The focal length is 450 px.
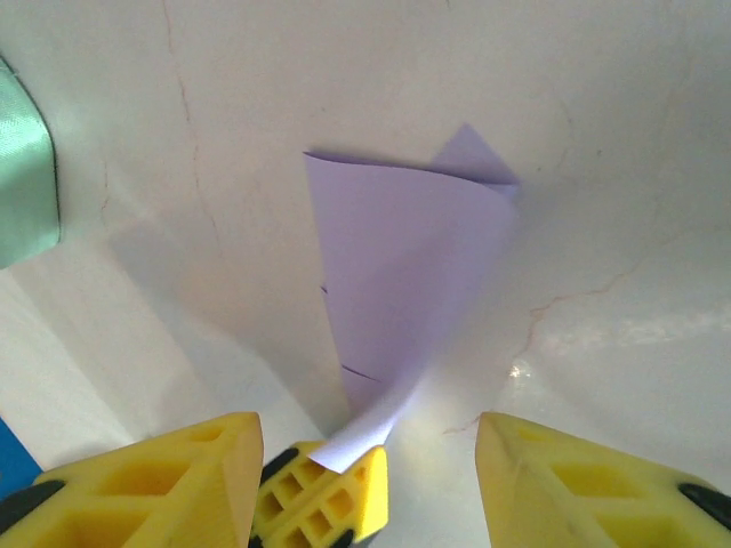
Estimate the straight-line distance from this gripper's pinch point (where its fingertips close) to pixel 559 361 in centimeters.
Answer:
7.0

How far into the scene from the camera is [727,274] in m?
0.095

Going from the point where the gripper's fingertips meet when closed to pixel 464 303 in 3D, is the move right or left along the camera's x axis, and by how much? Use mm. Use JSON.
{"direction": "right", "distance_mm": 31}

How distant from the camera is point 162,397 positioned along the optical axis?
50.0cm

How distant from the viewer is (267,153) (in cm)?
17.2

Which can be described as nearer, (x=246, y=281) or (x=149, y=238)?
(x=246, y=281)

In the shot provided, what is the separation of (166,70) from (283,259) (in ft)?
0.307

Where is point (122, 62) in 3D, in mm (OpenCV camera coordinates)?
(-111, -98, 206)

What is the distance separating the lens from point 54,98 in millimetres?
278

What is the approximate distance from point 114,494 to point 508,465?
0.061 m

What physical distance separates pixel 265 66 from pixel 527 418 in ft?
0.488

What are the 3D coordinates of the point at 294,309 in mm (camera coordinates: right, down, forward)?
(-33, 17, 218)

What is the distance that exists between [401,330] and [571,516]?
117mm

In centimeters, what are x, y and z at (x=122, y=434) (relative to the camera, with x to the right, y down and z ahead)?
(-38.1, 25.4, 70.5)

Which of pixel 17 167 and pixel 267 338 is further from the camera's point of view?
pixel 17 167

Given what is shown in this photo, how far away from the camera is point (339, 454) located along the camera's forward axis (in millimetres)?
201

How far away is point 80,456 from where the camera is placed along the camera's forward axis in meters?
0.667

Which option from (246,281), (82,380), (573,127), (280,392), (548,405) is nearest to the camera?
(573,127)

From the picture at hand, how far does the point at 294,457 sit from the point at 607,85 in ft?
0.603

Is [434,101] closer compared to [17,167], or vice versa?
[434,101]

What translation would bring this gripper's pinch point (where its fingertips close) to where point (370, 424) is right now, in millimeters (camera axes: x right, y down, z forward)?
(2, 38, 120)

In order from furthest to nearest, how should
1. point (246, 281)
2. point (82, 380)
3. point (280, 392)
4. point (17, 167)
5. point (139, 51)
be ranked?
1. point (82, 380)
2. point (17, 167)
3. point (280, 392)
4. point (246, 281)
5. point (139, 51)

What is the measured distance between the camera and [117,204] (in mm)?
298

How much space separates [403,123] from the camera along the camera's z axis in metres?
0.127

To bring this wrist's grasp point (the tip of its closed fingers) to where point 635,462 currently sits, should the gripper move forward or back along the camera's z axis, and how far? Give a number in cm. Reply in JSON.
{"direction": "back", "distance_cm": 2.4}

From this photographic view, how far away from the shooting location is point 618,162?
0.097 m

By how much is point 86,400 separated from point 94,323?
0.227 metres
